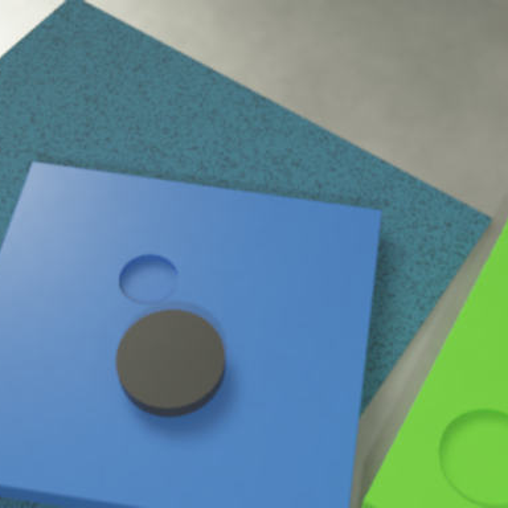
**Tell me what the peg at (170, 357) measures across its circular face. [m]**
0.04

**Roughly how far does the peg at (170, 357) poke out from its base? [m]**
0.01

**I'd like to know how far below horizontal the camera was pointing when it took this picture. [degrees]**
58

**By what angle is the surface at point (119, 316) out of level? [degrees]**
0

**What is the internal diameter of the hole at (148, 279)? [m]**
0.03

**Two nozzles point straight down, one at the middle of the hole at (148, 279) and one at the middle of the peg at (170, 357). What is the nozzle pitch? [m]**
0.04

